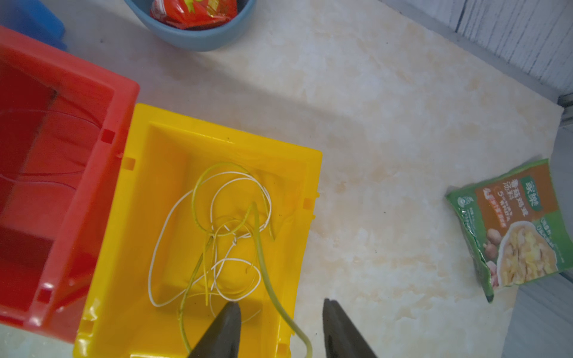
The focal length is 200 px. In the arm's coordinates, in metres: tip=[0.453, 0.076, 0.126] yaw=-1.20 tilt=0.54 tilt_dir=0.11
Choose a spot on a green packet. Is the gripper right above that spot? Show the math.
Green packet: pixel (511, 231)
Going straight down, the gripper lands at: (266, 251)
Gap right in the image ≈ 0.289 m
Gap up in the image ≈ 0.017 m
Image right, in the arm's axes = (cos(yaw), sin(yaw)) = (cos(-1.20), sin(-1.20)) = (0.362, -0.932)
Image up, in the arm's axes = (-sin(yaw), cos(yaw)) = (0.932, 0.362)
Move = gap right × image right + gap up × image up = 0.289 × (0.362, -0.932) + 0.017 × (0.932, 0.362) = (0.120, -0.263) m
Goal = tip + move = (0.453, 0.076) + (0.120, -0.263) = (0.573, -0.187) m
Length of the move = √(0.120² + (-0.263)²) = 0.289 m
Lined up (within 0.02 m)? 0.289 ≥ 0.02, so no
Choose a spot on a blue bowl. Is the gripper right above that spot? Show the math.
Blue bowl: pixel (191, 41)
Going straight down, the gripper lands at: (266, 251)
Gap right in the image ≈ -0.067 m
Gap up in the image ≈ 0.167 m
Image right, in the arm's axes = (cos(yaw), sin(yaw)) = (cos(-1.20), sin(-1.20)) = (0.362, -0.932)
Image up, in the arm's axes = (-sin(yaw), cos(yaw)) = (0.932, 0.362)
Move = gap right × image right + gap up × image up = -0.067 × (0.362, -0.932) + 0.167 × (0.932, 0.362) = (0.131, 0.123) m
Goal = tip + move = (0.453, 0.076) + (0.131, 0.123) = (0.584, 0.199) m
Length of the move = √(0.131² + 0.123²) = 0.180 m
Lined up (within 0.02 m)? 0.180 ≥ 0.02, so no
